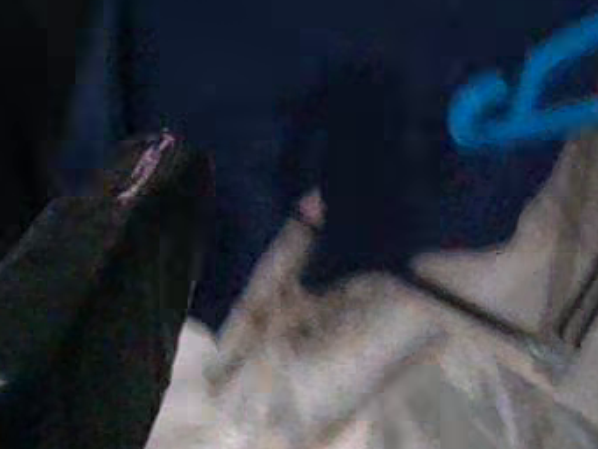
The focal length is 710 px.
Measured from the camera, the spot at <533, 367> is 40.0 in away.
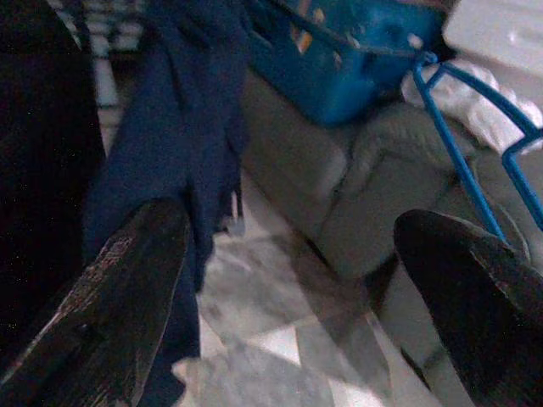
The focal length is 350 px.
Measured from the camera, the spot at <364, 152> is 31.3 in away.
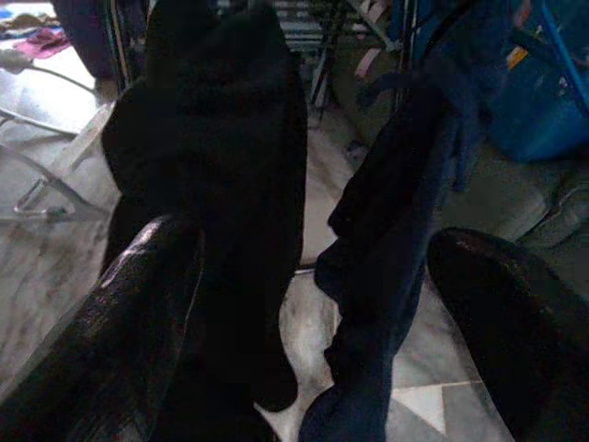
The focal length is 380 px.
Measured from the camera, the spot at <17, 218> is 41.0 in away.
